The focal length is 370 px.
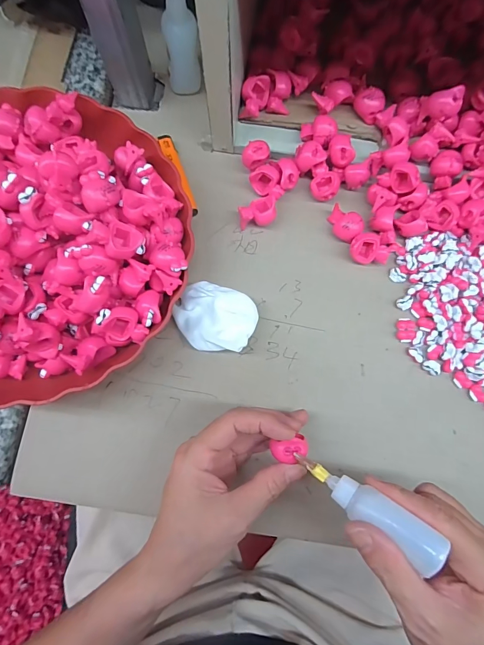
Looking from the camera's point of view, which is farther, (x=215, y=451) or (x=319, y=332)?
(x=319, y=332)

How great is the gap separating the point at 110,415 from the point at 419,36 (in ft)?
1.422

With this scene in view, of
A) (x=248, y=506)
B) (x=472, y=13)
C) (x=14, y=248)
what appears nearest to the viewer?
(x=248, y=506)

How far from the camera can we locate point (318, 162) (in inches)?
12.70

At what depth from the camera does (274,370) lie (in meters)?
0.312

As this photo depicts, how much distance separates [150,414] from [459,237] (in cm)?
30.8

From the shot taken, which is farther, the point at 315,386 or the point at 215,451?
the point at 315,386

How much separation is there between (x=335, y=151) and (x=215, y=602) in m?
0.435

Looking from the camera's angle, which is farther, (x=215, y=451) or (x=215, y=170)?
(x=215, y=170)

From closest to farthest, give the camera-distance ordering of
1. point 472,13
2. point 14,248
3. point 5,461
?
point 14,248
point 5,461
point 472,13

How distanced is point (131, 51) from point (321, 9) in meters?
0.172

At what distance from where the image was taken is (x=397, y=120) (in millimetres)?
317

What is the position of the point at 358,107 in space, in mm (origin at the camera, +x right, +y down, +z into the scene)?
(103, -190, 328)

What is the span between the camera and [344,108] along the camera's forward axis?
0.339 metres

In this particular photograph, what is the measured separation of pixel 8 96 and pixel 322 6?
0.282 metres

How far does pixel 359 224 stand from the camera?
0.318 metres

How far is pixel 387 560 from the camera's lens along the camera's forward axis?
0.197m

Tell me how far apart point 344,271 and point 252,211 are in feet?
0.314

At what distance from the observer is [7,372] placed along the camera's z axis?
284mm

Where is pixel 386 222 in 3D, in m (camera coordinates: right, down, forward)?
(0.123, -0.085, 0.316)

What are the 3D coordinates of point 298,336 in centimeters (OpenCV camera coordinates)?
(4.8, 1.2, 31.8)

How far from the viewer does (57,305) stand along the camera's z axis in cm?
28.0

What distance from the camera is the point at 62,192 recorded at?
26.9cm
